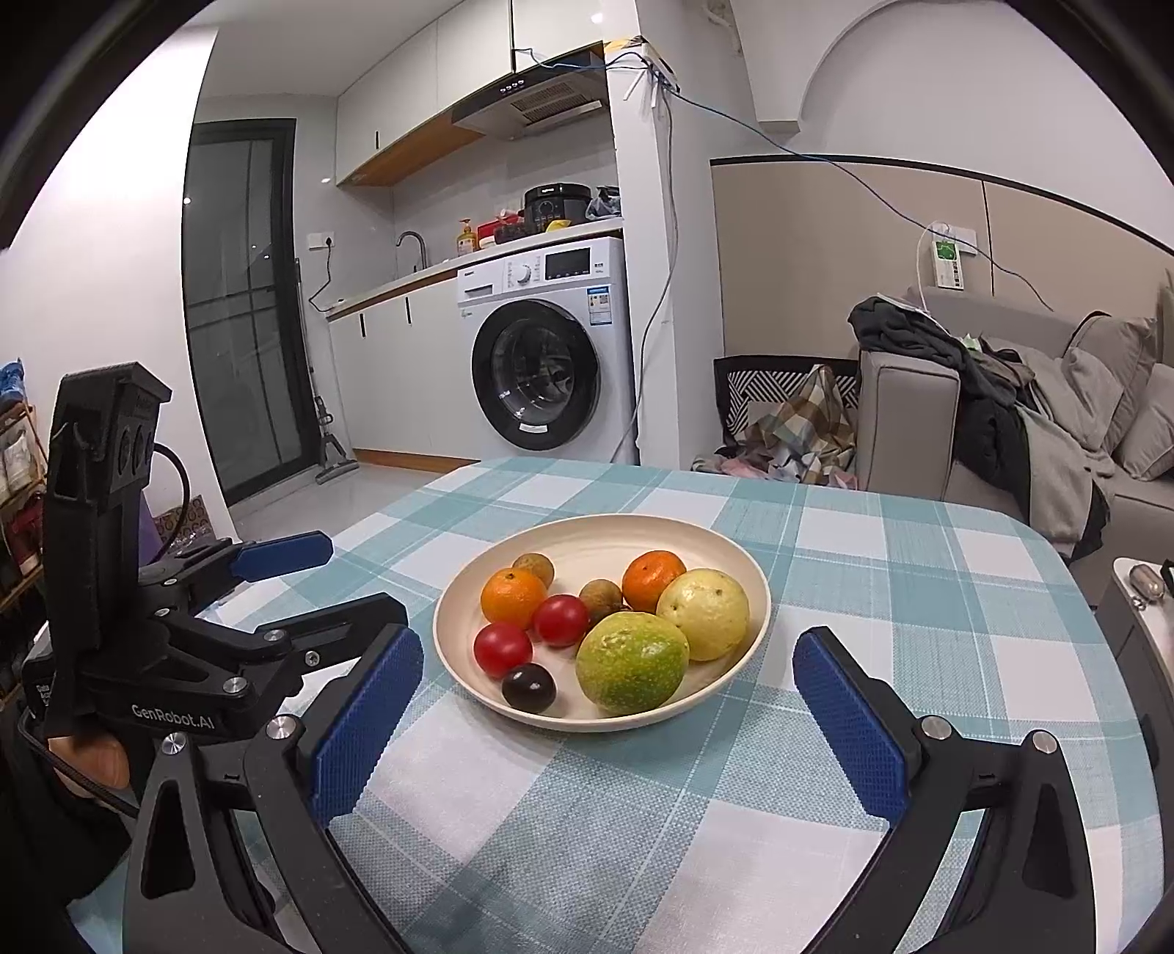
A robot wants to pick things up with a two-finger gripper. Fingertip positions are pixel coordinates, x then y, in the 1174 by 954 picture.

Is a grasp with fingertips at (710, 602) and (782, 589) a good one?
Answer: Yes

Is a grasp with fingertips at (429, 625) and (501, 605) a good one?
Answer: No

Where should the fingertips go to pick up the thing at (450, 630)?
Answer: [[430, 652], [487, 644]]

